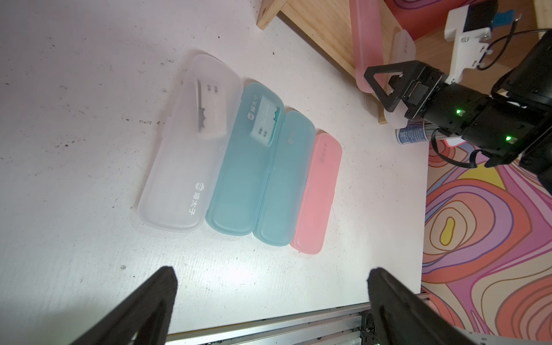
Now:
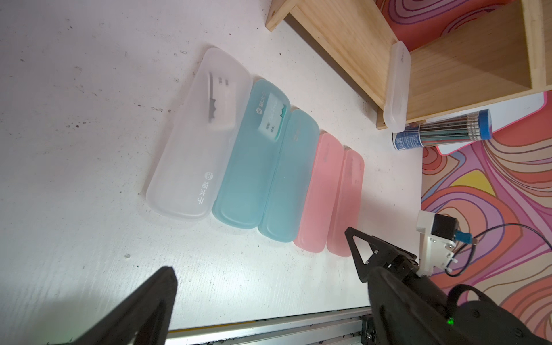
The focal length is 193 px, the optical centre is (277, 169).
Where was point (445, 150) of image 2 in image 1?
[453, 142]
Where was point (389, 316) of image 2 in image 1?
on the gripper
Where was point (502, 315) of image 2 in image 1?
moved
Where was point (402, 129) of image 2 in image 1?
[405, 125]
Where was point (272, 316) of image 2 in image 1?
[269, 316]
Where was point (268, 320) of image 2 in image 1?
[265, 320]
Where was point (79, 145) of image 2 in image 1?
[70, 164]
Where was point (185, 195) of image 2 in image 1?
[176, 207]
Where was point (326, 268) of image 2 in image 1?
[324, 268]
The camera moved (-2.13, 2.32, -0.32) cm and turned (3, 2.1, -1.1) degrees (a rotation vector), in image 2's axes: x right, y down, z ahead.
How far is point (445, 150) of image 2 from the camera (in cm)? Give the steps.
Same point in image 1: (453, 142)
Lens distortion: small
Corrected for the turn = (453, 142) rotated by (-3, -2.1, 1.1) degrees = (440, 156)
Disparity in y = 156 − 150 = 6 px, too small to triangulate
Depth ≈ 69.3 cm
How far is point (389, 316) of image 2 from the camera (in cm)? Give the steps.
Same point in image 1: it moves with the camera, so can't triangulate
Depth ≈ 8.1 cm
